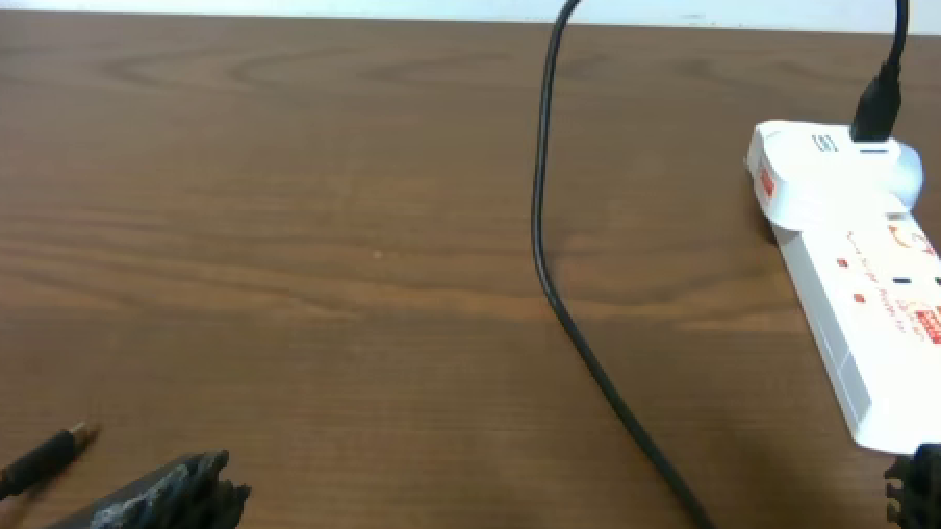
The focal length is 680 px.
left or right: which way must the white adapter shift to be centred horizontally in the frame?
Answer:
Left
Is the black plug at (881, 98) within reach for the gripper fingertips if they can only go 13cm in a straight line? Yes or no?
Answer:
No
If the robot picked up the white adapter, which way would it have to carry it in the image to reach the black plug, down or up?
Answer:
Up
Is it true that advancing the gripper 21cm would make its fingertips overshoot the white adapter? Yes or no?
Answer:
Yes
